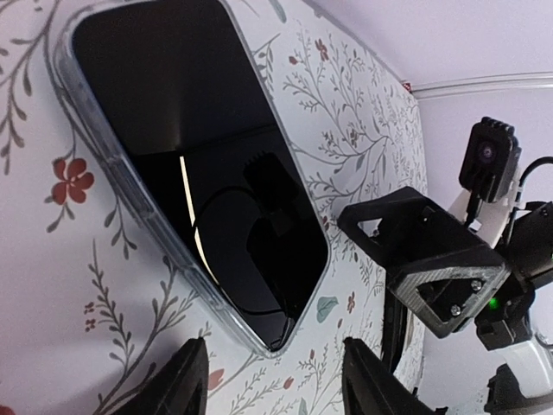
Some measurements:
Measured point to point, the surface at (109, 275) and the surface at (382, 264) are 20 cm apart.
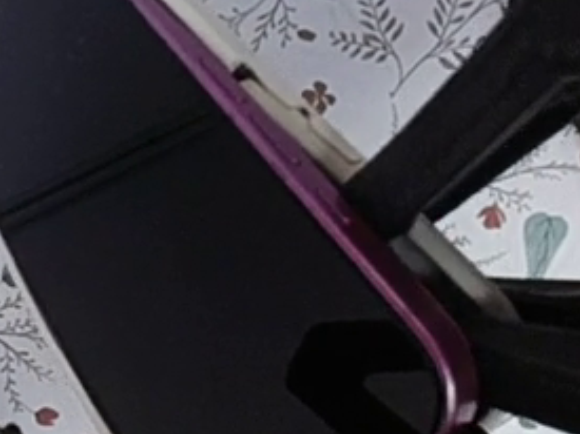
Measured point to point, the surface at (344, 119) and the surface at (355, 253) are 24 cm apart.
